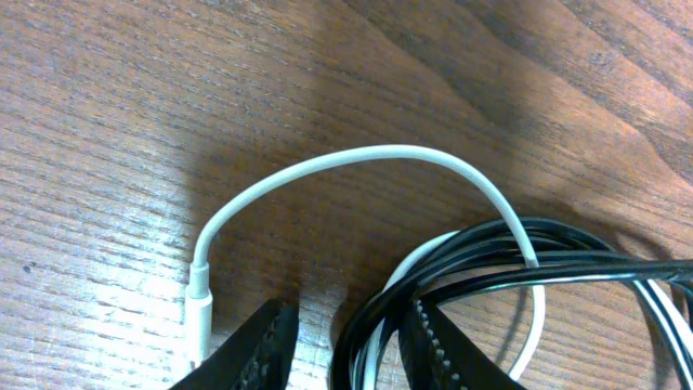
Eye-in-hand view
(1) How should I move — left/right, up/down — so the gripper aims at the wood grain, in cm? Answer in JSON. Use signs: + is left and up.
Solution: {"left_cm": 4.2, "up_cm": 5.6}
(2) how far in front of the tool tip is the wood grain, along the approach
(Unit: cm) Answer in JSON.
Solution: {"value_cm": 1.6}
